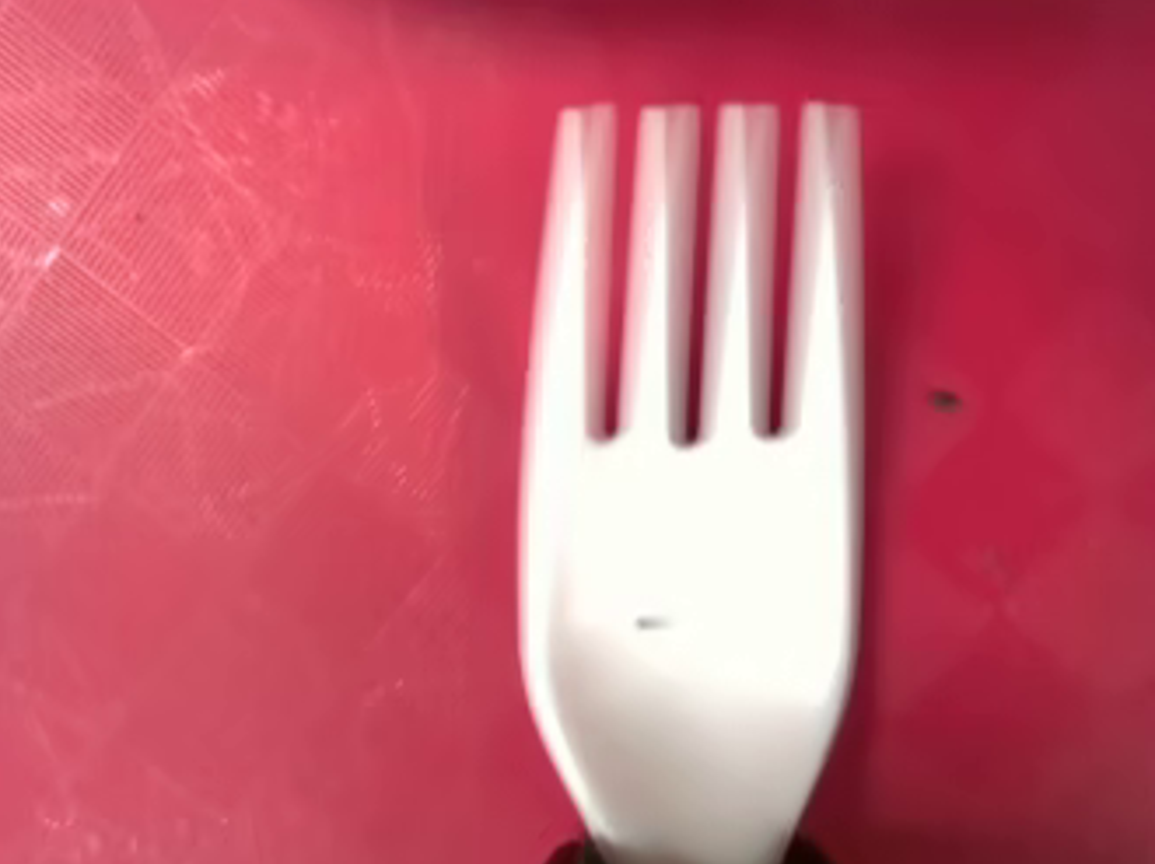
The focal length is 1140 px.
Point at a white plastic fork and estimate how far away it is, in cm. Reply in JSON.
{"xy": [691, 533], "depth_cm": 8.6}
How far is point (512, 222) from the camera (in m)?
0.086
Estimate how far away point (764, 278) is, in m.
0.084
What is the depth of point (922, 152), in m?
0.085
